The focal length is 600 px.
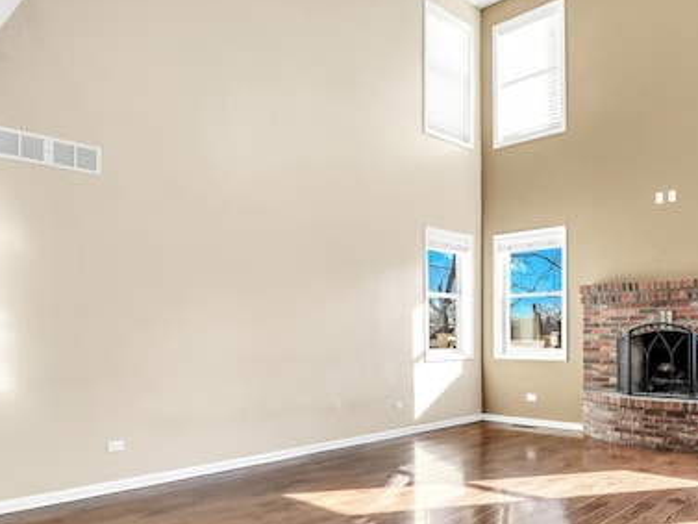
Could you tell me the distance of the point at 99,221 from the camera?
440cm

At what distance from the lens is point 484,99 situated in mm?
7748

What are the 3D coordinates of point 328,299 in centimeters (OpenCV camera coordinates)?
(-19, 37, 577)

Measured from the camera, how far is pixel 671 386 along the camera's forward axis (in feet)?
19.0

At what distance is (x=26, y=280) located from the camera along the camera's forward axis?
407 cm

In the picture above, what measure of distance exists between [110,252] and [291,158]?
189 centimetres

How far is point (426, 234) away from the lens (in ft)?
22.4

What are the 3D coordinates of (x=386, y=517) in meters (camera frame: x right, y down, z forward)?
(0.23, 1.57, 3.54)

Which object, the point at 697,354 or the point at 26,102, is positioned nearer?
the point at 26,102

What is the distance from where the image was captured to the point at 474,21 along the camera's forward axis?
7.81 metres

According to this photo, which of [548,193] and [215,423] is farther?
[548,193]

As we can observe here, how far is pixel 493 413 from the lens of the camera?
720cm

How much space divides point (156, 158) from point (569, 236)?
177 inches

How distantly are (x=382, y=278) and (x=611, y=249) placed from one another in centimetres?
253

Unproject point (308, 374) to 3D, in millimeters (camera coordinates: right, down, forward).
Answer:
(-371, 1057, 5512)

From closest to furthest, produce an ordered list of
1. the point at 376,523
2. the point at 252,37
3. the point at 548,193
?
the point at 376,523, the point at 252,37, the point at 548,193

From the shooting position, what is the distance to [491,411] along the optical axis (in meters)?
7.23

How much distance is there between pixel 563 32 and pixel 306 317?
14.8ft

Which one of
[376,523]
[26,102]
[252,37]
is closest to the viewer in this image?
[376,523]

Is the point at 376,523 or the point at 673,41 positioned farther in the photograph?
the point at 673,41

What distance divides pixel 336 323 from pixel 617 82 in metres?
4.03

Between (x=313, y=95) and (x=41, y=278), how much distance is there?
2.97 m

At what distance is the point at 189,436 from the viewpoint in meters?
4.68
